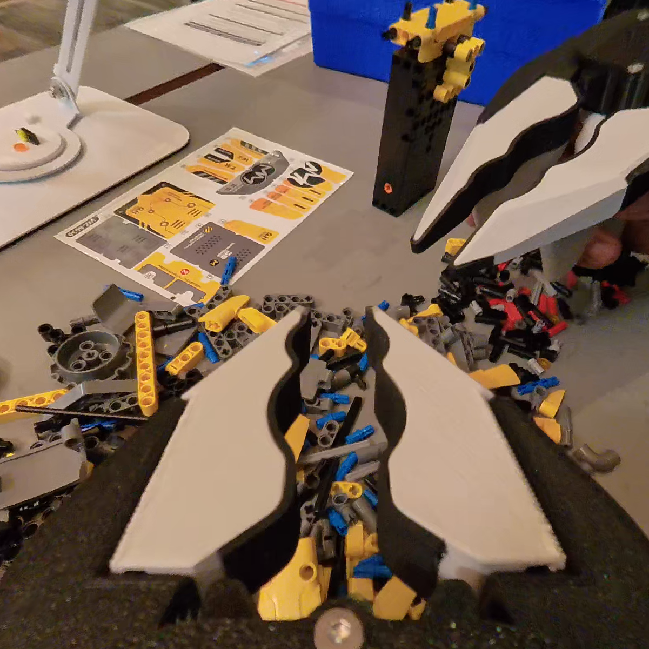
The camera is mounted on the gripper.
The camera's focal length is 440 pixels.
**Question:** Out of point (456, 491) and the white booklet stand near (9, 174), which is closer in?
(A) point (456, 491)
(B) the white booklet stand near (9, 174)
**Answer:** A

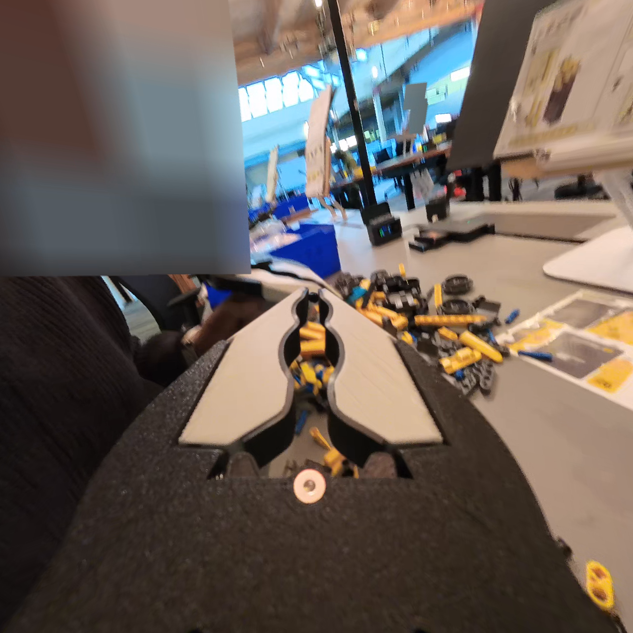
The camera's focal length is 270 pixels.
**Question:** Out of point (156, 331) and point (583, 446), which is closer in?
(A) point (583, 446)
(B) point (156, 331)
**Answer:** A

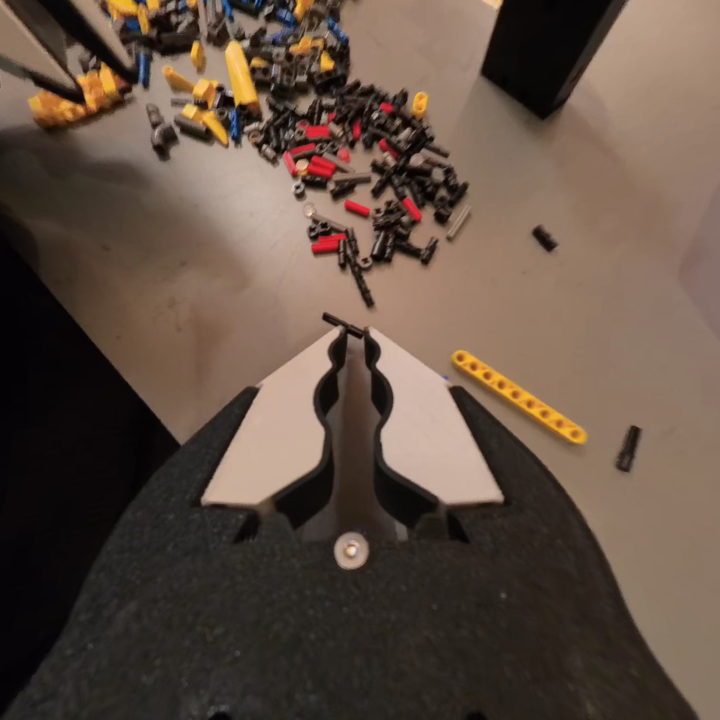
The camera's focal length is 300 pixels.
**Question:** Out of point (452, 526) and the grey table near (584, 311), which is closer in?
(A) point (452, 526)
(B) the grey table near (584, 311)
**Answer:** A

